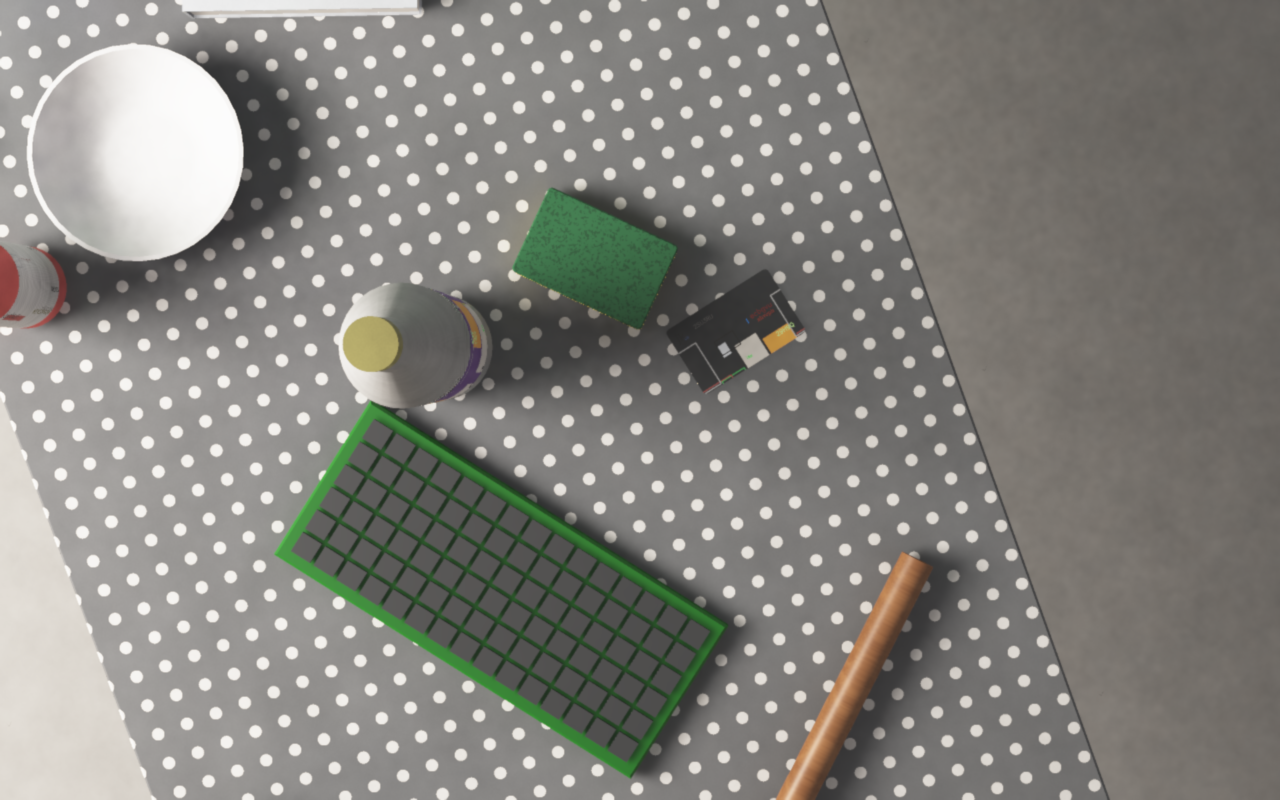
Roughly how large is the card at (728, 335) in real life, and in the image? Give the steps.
True size ~ 8.4 cm
Edges: (685, 363), (785, 300)
Size in the image = sqrt((785 - 685)**2 + (363 - 300)**2) = 118 px
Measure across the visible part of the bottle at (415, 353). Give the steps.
True size ~ 7.3 cm
Edges: (415, 284), (415, 406)
Size in the image = 406 - 284 = 122 px
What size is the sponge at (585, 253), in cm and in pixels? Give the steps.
True size ~ 10.0 cm
Edges: (530, 228), (659, 288)
Size in the image = sqrt((659 - 530)**2 + (288 - 228)**2) = 142 px
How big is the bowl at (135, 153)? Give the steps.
True size ~ 14.7 cm
Edges: (58, 76), (211, 228)
Size in the image = sqrt((211 - 58)**2 + (228 - 76)**2) = 216 px
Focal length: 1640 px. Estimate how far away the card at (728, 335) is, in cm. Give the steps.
Distance = focal length * true size / size in the image = 1640 * 8.4 / 118 = 116.7 cm
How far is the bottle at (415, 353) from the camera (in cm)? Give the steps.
Distance = focal length * true size / size in the image = 1640 * 7.3 / 122 = 98.1 cm
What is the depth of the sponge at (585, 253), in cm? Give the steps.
Distance = focal length * true size / size in the image = 1640 * 10.0 / 142 = 115.5 cm
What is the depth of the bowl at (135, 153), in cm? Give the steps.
Distance = focal length * true size / size in the image = 1640 * 14.7 / 216 = 111.6 cm
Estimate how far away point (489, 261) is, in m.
1.17
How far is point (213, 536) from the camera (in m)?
1.18
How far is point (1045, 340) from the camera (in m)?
1.85
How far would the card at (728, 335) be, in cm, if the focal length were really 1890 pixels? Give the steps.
Distance = focal length * true size / size in the image = 1890 * 8.4 / 118 = 134.5 cm
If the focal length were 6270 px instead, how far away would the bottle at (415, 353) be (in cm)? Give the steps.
Distance = focal length * true size / size in the image = 6270 * 7.3 / 122 = 375.2 cm
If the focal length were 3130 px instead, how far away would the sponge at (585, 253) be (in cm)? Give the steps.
Distance = focal length * true size / size in the image = 3130 * 10.0 / 142 = 220.4 cm
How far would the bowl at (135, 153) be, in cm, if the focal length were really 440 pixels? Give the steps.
Distance = focal length * true size / size in the image = 440 * 14.7 / 216 = 29.9 cm
